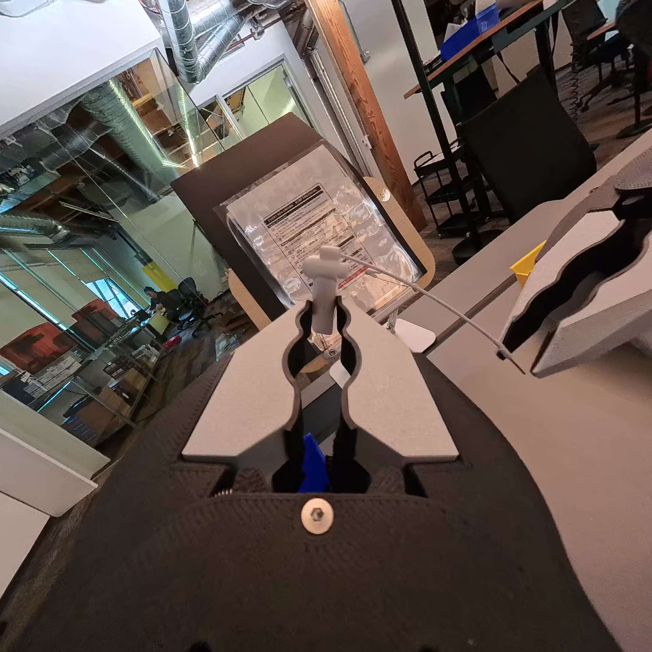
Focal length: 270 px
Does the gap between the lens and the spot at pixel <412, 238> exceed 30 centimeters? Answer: Yes
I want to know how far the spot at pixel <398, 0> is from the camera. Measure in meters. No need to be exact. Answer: About 1.45 meters
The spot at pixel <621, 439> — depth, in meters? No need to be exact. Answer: About 0.30 meters
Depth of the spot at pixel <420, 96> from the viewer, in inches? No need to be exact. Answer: About 178 inches
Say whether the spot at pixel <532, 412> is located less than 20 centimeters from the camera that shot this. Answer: No
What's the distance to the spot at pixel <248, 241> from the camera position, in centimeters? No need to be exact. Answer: About 47 centimeters
